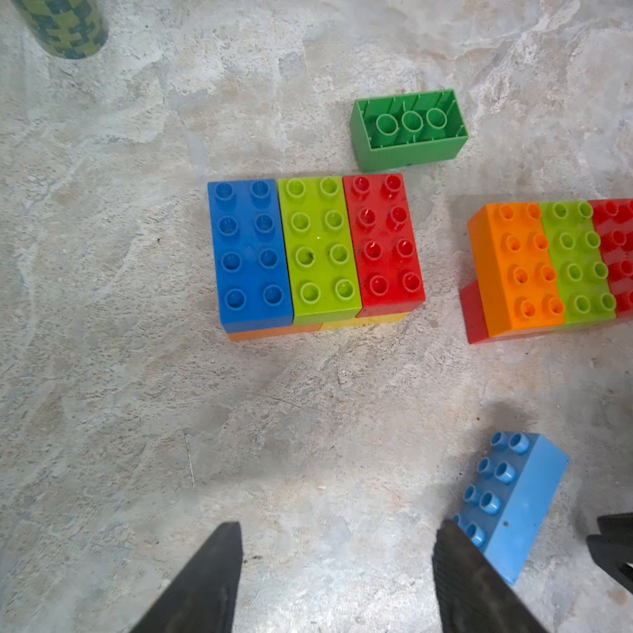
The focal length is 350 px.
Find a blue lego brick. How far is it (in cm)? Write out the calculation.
Pixel: (252, 271)
Opposite edges: (216, 258), (284, 250)
Size in the image = sqrt((284 - 216)^2 + (258 - 250)^2) = 68 px
Actual size ≈ 2.9 cm
Depth = focal length * actual size / size in the image = 350 * 2.9 / 68 = 14.9 cm
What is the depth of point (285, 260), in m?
0.16
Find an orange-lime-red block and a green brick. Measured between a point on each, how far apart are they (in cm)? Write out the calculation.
Orange-lime-red block: pixel (516, 271), depth ≈ 17.4 cm
Green brick: pixel (312, 199), depth ≈ 16.7 cm
Difference in the image plane ≈ 10.5 cm
Depth difference = 17.4 - 16.7 = 0.7 cm
Total distance = sqrt(difference in the image plane^2 + depth difference^2) = sqrt(10.5^2 + 0.7^2) = 10.5 cm
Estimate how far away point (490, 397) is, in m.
0.20
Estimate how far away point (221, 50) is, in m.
0.22
